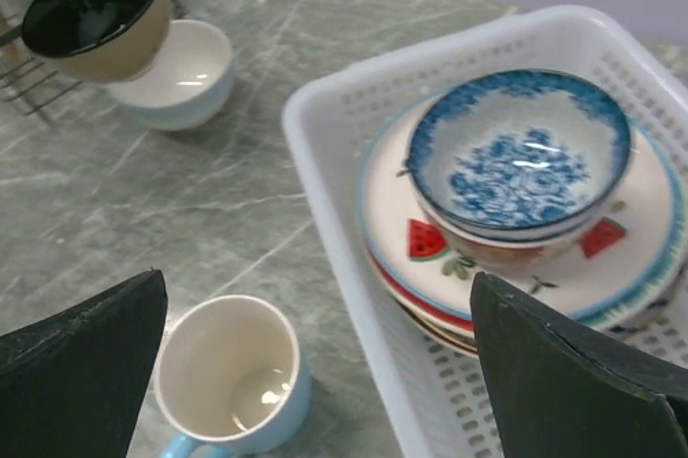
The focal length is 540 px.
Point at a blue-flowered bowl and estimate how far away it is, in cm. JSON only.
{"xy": [520, 153], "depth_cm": 34.4}
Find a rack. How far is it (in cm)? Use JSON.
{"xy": [30, 97], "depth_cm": 58.8}
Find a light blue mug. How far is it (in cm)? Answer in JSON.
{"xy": [231, 371], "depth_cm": 37.3}
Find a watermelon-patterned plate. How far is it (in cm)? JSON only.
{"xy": [617, 270], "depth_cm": 32.4}
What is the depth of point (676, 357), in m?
0.37
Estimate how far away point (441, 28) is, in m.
0.57
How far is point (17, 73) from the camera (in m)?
0.58
